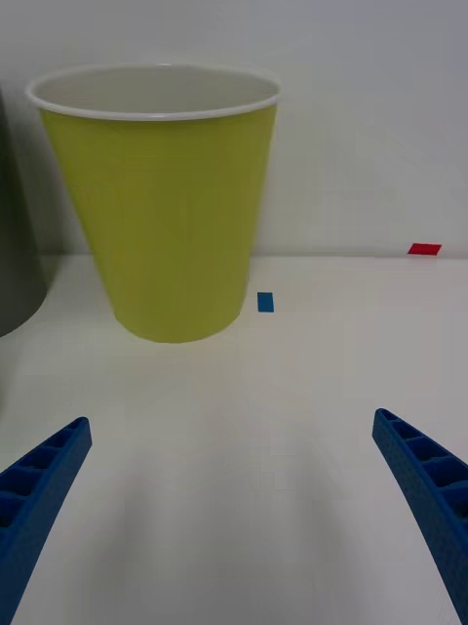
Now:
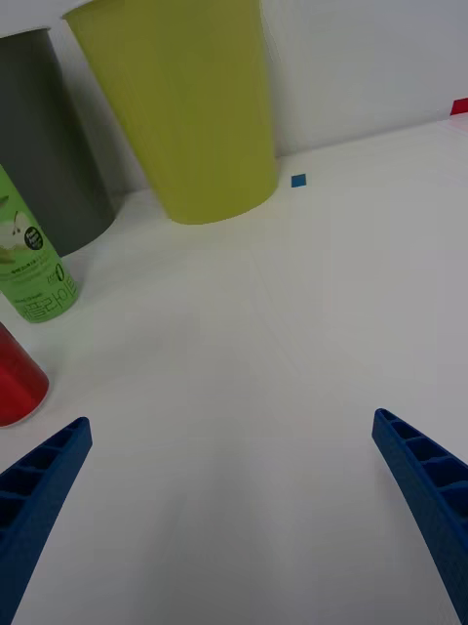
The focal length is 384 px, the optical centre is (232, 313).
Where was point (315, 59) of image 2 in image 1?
[302, 176]
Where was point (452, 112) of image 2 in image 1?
[410, 252]
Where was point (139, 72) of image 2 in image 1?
[126, 196]
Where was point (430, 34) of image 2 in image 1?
[408, 185]
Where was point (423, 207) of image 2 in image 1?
[393, 386]
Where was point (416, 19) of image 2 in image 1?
[400, 169]
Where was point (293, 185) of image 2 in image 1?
[260, 307]
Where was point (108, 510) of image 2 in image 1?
out of view
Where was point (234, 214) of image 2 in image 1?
[196, 337]
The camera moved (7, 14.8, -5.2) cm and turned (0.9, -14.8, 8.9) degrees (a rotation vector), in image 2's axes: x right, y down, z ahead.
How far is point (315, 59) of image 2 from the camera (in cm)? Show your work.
Match in image 1: (302, 176)
Lens distortion: small
Without the rotation = (302, 176) rotated by (-0.9, 14.8, -8.9) degrees = (387, 155)
Parallax in y = 155 - 59 = 96 px
Pixels from centre = 155 - 313 = -158 px
Depth = (focal length * move down - pixels from centre * move ahead) / parallax = (384 * 14.8 - (-158) * (-5.2)) / 96 = (5683.2 - 821.6) / 96 = 4861.6 / 96 = 50.6 cm
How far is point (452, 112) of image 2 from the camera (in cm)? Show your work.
Match in image 1: (410, 252)
Lens distortion: small
Without the rotation = (410, 252) rotated by (-0.9, 14.8, -8.9) degrees = (535, 208)
Parallax in y = 208 - 112 = 96 px
Pixels from centre = 208 - 313 = -105 px
Depth = (focal length * move down - pixels from centre * move ahead) / parallax = (384 * 14.8 - (-105) * (-5.2)) / 96 = (5683.2 - 546) / 96 = 5137.2 / 96 = 53.5 cm
